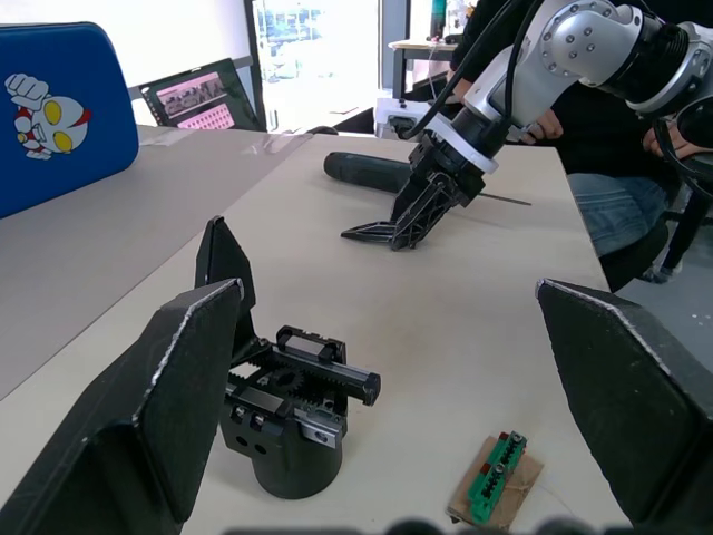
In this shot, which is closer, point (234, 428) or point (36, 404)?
point (234, 428)

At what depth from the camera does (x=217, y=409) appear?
0.274 ft

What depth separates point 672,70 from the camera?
0.997 feet

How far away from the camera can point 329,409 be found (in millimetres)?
188

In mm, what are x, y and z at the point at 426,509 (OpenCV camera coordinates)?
(33, 119, 212)

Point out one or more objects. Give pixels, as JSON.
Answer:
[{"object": "seated person", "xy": [624, 167]}]

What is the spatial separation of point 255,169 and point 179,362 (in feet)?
1.91

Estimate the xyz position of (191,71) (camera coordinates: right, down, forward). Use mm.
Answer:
(-403, -468, 1049)

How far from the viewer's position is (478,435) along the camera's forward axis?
24.6 cm

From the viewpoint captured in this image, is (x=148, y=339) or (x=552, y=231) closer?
(x=148, y=339)

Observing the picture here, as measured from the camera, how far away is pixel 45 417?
0.27m

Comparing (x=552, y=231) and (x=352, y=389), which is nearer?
(x=352, y=389)

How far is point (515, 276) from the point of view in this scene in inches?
14.55

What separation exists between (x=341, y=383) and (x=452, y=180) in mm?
233

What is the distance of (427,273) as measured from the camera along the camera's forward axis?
0.38 m

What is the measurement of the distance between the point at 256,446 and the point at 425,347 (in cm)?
14.7

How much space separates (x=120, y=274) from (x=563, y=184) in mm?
510

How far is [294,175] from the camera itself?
593 millimetres
